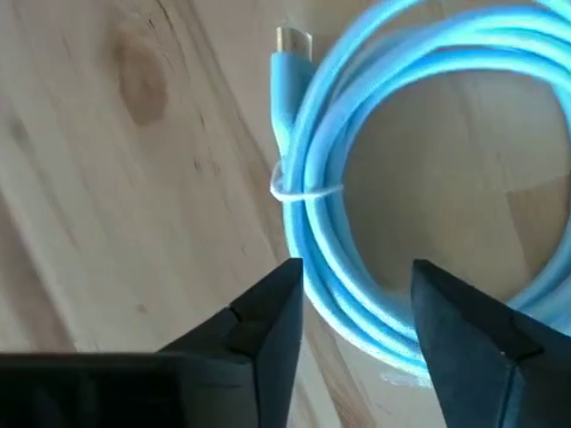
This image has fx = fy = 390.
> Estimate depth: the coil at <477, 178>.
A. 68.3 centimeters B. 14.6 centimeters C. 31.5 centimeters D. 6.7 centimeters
B
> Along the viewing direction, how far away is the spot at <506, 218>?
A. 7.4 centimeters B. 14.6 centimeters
B
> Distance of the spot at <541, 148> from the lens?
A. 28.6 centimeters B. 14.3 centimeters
B
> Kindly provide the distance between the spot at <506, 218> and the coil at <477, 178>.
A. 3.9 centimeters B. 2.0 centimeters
B
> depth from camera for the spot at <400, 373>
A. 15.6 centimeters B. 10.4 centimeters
A
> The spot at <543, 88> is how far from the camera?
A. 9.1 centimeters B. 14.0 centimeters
B
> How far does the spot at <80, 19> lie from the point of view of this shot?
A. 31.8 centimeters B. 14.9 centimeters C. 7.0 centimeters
B
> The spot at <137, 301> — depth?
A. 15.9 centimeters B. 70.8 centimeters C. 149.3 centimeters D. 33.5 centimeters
A
